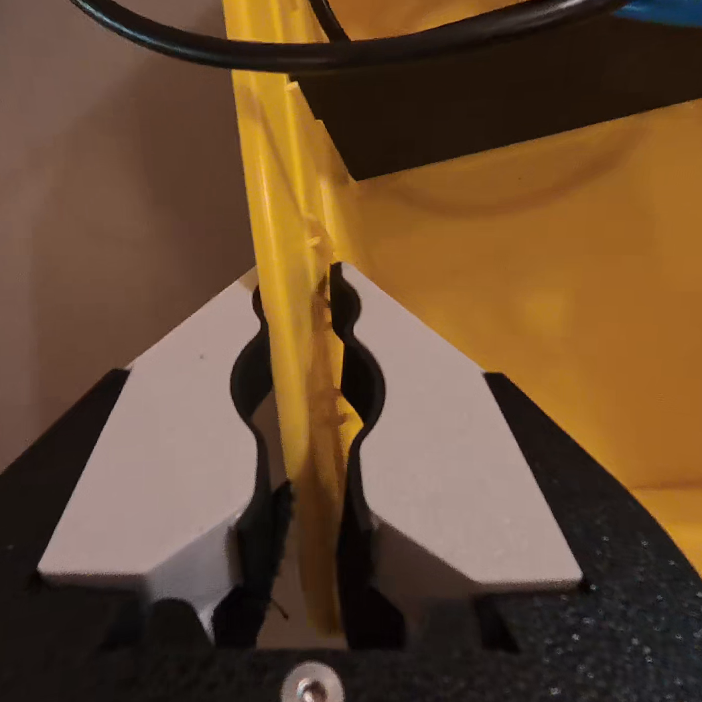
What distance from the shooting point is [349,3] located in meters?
0.23

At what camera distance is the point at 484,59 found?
0.513ft

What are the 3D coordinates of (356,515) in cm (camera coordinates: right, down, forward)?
(0.0, 2.2, 7.5)

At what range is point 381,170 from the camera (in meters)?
0.21

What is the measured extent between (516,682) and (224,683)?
27mm

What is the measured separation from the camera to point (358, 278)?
0.399 feet

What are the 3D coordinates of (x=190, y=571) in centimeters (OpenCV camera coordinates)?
(-2.0, 2.7, 6.6)

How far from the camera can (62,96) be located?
0.841ft

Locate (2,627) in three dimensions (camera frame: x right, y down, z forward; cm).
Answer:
(-3.8, 3.0, 5.7)

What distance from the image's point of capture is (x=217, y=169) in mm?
234

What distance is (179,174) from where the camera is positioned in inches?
9.37

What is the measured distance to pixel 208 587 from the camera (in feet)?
0.23

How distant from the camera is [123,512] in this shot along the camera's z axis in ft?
0.23

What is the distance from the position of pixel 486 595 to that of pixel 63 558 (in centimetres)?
5.0
